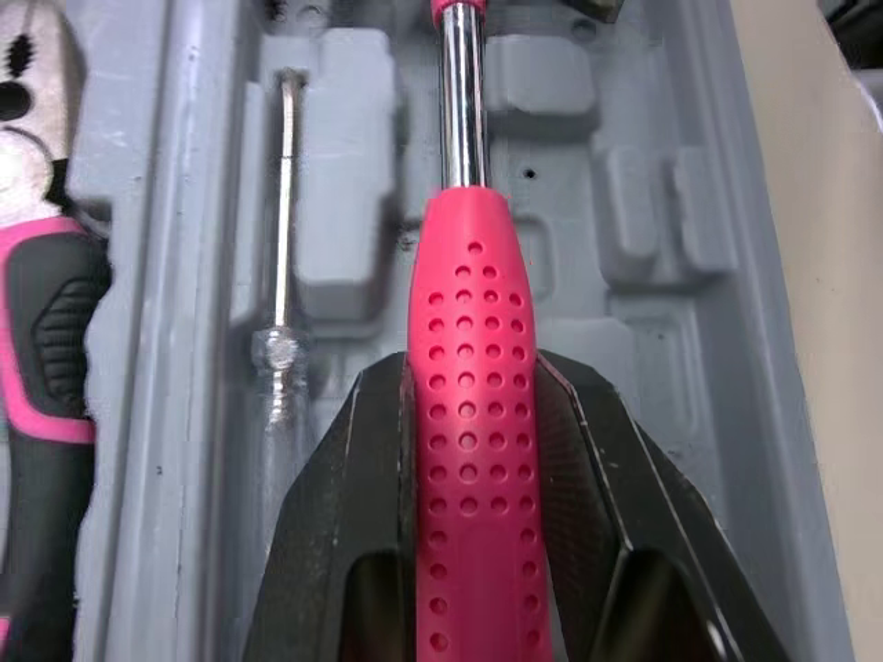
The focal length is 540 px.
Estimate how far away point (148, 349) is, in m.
0.09
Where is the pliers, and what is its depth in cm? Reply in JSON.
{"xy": [43, 345], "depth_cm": 9.1}
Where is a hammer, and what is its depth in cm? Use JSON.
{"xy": [473, 275], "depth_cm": 8.9}
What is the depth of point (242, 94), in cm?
10.5
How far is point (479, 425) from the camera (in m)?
0.08
